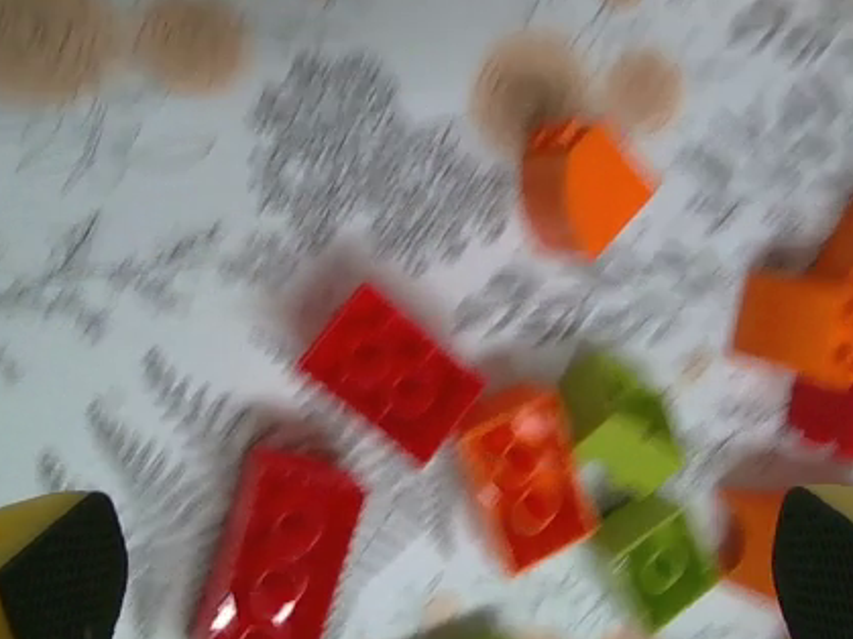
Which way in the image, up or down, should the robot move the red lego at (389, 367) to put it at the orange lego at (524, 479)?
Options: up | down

down

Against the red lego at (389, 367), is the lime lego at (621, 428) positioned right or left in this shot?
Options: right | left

right

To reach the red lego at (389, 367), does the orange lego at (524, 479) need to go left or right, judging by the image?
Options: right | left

left

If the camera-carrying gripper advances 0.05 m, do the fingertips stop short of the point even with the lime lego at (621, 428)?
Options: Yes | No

Yes

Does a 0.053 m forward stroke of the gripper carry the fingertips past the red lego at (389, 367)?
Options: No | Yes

No

